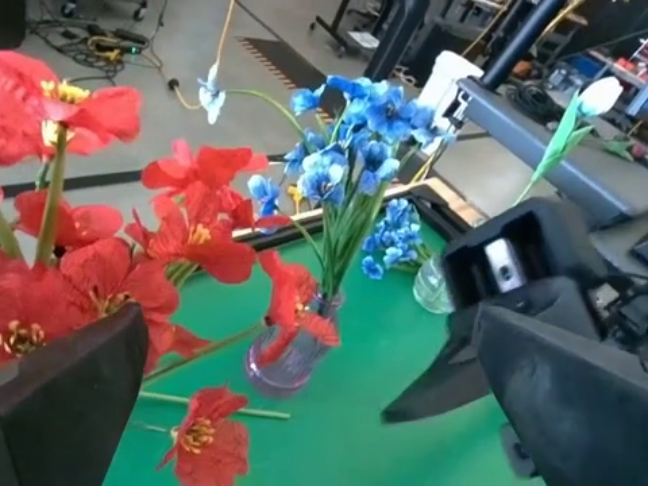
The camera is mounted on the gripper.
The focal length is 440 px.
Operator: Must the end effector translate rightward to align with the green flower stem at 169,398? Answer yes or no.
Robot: no
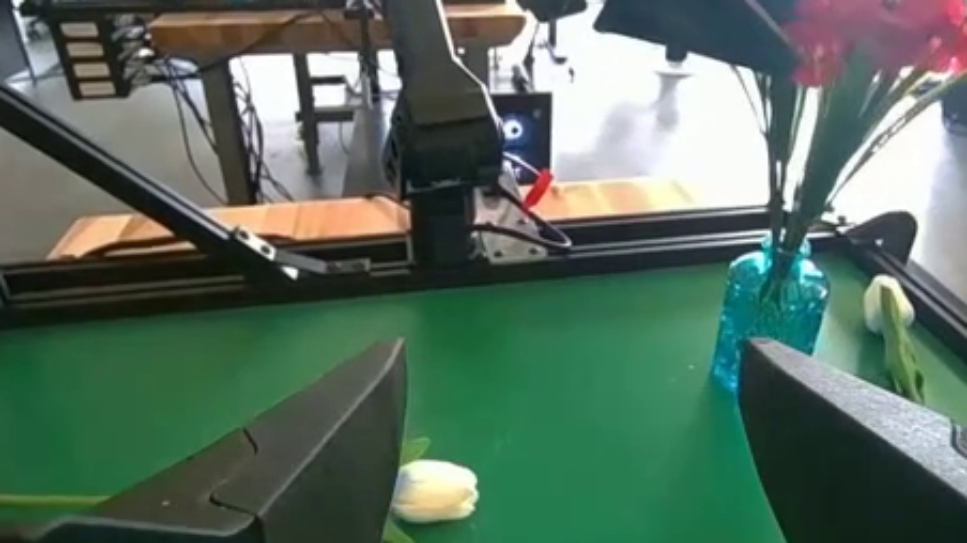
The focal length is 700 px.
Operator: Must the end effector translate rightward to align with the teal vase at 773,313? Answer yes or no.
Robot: yes
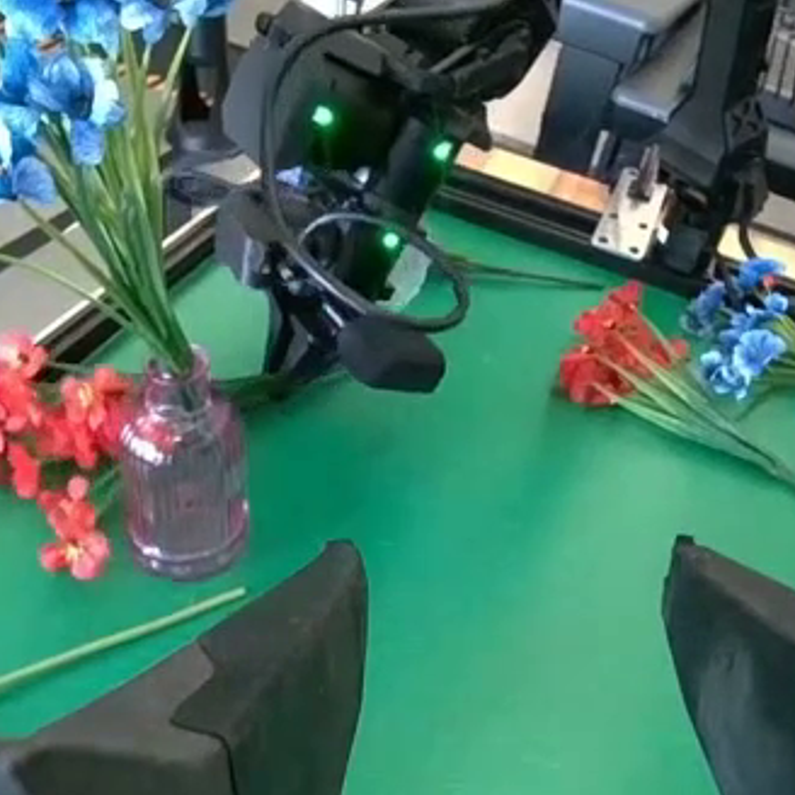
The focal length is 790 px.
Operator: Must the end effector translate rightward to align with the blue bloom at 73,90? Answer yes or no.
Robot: no
